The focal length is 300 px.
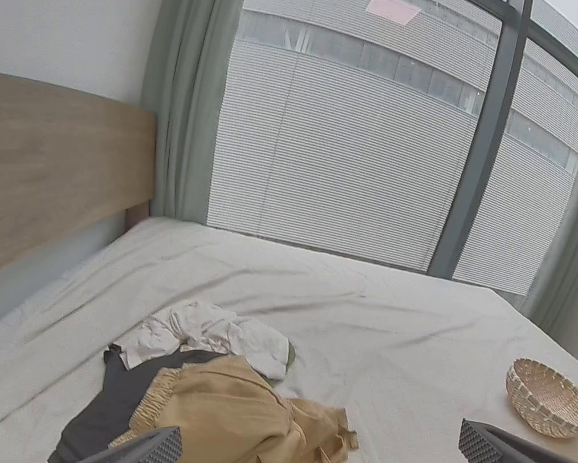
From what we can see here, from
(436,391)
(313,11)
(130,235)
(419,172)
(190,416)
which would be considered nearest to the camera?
(190,416)

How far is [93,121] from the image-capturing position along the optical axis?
804 millimetres

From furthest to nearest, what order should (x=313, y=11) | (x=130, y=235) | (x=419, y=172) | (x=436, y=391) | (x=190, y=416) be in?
1. (x=419, y=172)
2. (x=313, y=11)
3. (x=130, y=235)
4. (x=436, y=391)
5. (x=190, y=416)

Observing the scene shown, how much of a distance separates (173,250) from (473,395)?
3.364ft

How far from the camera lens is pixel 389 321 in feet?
2.80

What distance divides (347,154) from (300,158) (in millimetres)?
240

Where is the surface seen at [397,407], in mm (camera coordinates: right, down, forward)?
(218, 352, 502)

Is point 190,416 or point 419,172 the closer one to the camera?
point 190,416

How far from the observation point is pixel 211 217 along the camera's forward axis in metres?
1.50

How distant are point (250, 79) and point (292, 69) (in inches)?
8.11

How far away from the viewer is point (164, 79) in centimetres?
120.4

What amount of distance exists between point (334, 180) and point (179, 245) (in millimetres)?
826

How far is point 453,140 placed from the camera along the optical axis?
1.49 m

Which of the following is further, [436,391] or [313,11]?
[313,11]

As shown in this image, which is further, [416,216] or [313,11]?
[416,216]

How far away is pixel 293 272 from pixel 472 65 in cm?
150.7

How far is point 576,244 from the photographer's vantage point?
1.38 metres

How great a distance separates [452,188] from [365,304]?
41.01 inches

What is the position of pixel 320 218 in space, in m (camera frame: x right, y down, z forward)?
(0.164, -0.070, 1.540)

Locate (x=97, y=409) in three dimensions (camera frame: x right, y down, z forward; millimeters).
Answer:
(-273, 233, 322)

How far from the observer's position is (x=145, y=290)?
0.72m

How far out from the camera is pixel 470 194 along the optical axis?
1.45m

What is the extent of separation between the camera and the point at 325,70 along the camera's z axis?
1382 mm
